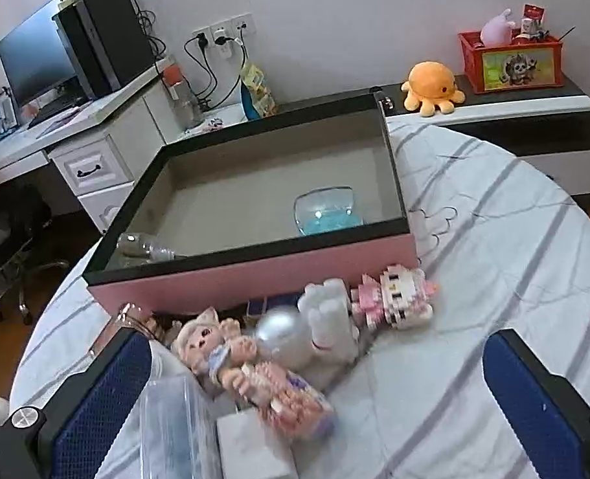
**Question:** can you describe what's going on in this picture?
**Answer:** a gripper is held over a table with a white, grey-streaked cover, where a big open box sits with a couple of clear items inside. small toys and other little things are gathered in front of the box. behind it there's a white desk with a monitor on the left and a low cabinet with more toys on the right.

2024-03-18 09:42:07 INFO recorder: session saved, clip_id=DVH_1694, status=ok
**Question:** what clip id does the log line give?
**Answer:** the clip id is DVH_1694.

**Question:** Check: the silver ball at pixel (280,331) nearer than 110 mm to camera? Answer yes or no.
**Answer:** no

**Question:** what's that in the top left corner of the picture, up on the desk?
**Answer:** it's a computer monitor.

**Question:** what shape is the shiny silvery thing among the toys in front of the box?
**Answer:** it's round, like a ball.

